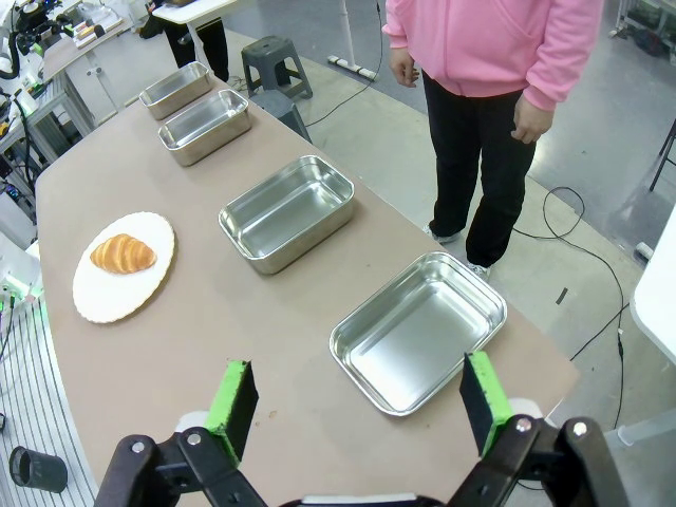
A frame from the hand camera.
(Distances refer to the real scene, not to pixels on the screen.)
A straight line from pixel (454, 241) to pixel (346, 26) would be 1.69 m long.
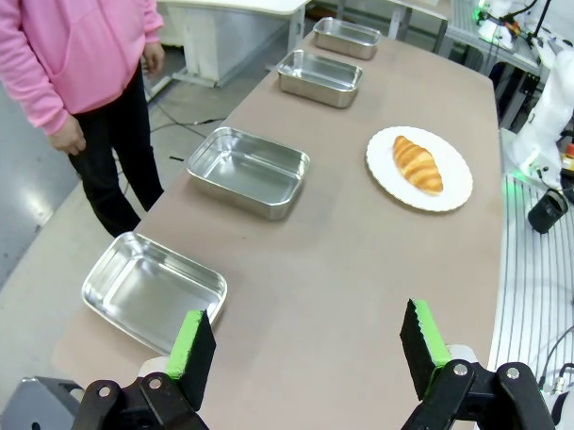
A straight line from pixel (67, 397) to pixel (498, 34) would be 2.39 m long.
